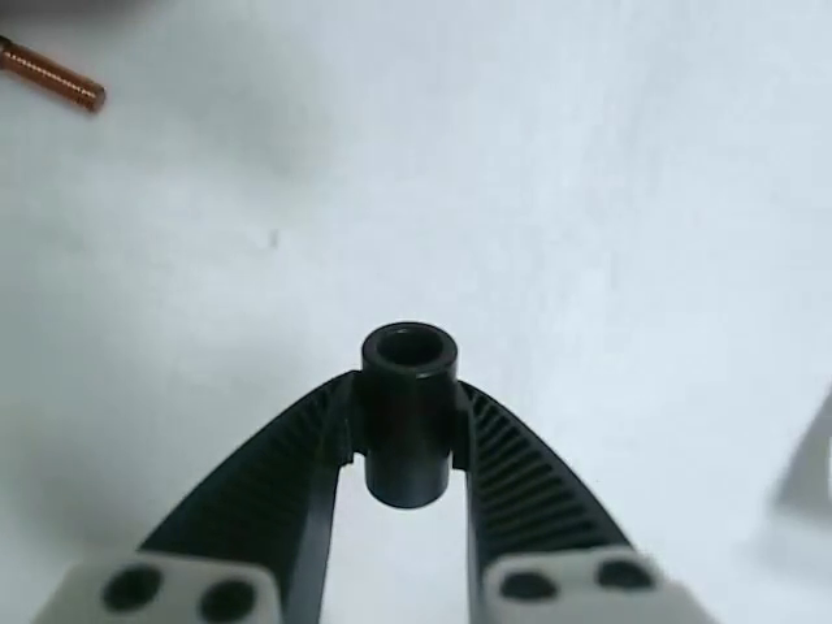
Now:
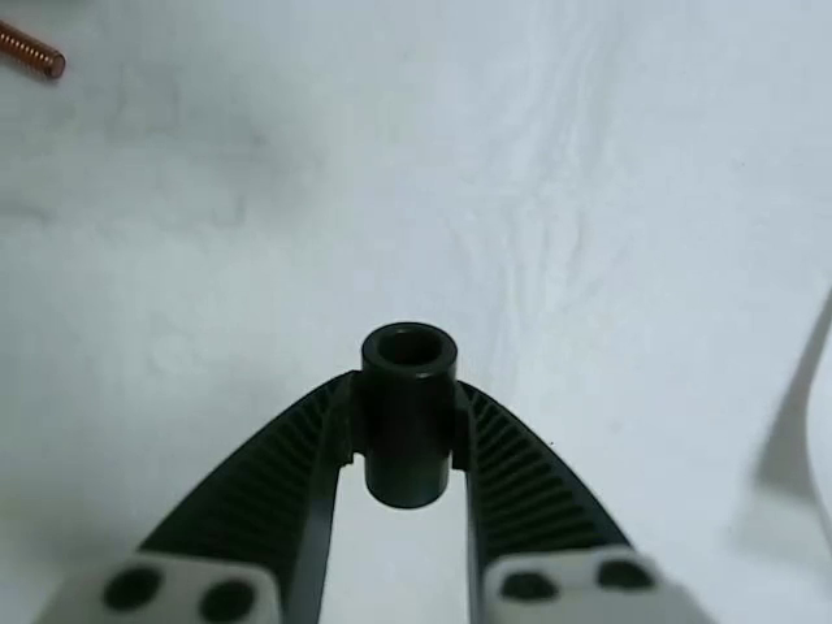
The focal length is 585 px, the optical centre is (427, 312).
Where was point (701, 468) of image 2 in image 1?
[725, 486]
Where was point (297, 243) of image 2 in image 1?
[334, 271]
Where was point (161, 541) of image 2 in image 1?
on the gripper
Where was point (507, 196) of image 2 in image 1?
[543, 228]
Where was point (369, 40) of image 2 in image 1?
[409, 75]
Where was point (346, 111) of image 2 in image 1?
[384, 144]
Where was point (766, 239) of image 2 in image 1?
[803, 272]
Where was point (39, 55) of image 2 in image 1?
[81, 90]
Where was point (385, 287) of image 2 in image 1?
[420, 314]
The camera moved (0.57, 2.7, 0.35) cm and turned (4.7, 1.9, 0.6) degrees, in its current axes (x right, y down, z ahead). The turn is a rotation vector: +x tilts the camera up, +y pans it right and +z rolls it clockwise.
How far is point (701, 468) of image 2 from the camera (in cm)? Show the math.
Match in image 1: (725, 486)
Lens distortion: small
Corrected for the turn = (725, 486) rotated by (-4.7, -1.9, -0.6) degrees = (711, 533)
Disparity in y = 533 - 468 = 65 px
Pixels from centre = 533 - 312 = 221 px
Depth = (focal length · move down - pixels from centre · move ahead) / disparity = (585 · 2.7 - 221 · 0.35) / 65 = (1579.5 - 77.35) / 65 = 1502.15 / 65 = 23.1 cm
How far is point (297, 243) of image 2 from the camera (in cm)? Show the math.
Match in image 1: (334, 271)
Lens distortion: small
Corrected for the turn = (334, 271) rotated by (-4.7, -1.9, -0.6) degrees = (314, 320)
Disparity in y = 320 - 243 = 77 px
Pixels from centre = 320 - 312 = 8 px
Depth = (focal length · move down - pixels from centre · move ahead) / disparity = (585 · 2.7 - 8 · 0.35) / 77 = (1579.5 - 2.8) / 77 = 1576.7 / 77 = 20.5 cm
